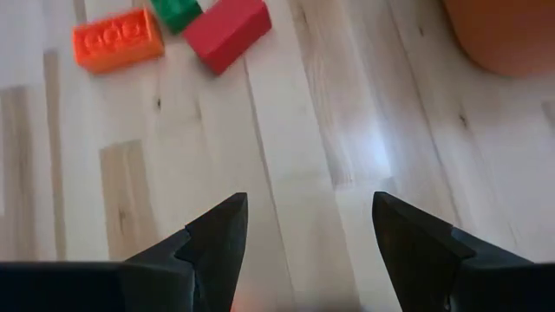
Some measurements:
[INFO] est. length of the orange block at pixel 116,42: 6.6 centimeters
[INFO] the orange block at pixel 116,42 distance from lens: 21.6 centimeters
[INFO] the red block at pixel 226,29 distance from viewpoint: 19.8 centimeters
